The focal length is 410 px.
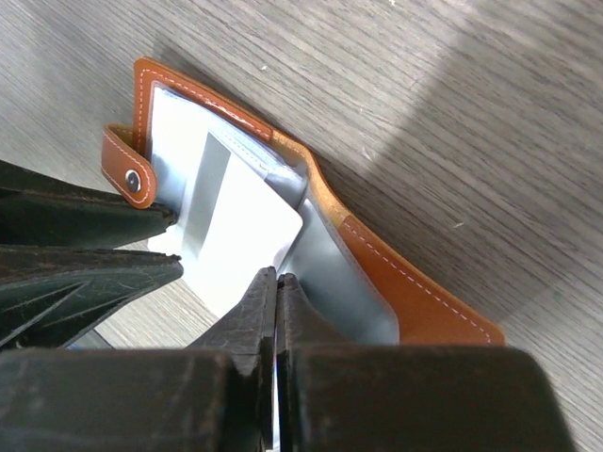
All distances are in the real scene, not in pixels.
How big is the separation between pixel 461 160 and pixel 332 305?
0.060 m

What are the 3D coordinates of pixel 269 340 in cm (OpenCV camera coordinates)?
(-0.7, 2.4, 8.4)

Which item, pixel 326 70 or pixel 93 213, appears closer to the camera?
pixel 326 70

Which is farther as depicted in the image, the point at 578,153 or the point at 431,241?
the point at 431,241

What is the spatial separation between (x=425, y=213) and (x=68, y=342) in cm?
15.3

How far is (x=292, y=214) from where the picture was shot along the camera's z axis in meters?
0.137

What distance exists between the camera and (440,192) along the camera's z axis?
4.89 inches

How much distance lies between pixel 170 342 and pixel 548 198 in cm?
23.1

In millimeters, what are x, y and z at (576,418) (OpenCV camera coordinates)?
(91, 64, 137)

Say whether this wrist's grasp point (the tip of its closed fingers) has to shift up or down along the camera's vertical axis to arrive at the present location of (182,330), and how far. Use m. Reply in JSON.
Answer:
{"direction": "down", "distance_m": 0.045}

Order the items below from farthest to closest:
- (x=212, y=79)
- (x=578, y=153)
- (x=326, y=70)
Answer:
(x=212, y=79), (x=326, y=70), (x=578, y=153)

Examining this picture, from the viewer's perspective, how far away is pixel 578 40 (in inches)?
3.63

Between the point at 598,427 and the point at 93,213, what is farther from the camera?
the point at 93,213

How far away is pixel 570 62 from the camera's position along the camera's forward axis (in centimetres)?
9.5

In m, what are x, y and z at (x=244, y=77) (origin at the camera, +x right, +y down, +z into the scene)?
(-0.020, -0.051, 0.140)

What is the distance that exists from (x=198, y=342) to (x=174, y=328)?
0.182 metres

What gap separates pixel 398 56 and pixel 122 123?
0.428 feet

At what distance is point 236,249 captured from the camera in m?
0.164

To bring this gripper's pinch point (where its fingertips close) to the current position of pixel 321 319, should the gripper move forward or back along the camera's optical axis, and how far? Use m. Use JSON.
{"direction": "back", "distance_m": 0.052}

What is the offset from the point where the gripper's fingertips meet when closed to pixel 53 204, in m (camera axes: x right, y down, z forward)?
(-0.089, -0.028, 0.007)

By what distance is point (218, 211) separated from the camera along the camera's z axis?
0.162m

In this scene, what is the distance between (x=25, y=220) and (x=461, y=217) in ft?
0.531

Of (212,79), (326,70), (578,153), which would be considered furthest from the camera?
(212,79)

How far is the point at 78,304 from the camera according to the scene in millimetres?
163

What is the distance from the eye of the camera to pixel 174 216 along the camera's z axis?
0.181 metres

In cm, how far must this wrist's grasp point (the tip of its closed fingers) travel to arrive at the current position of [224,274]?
3.7

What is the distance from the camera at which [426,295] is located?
12.0 cm
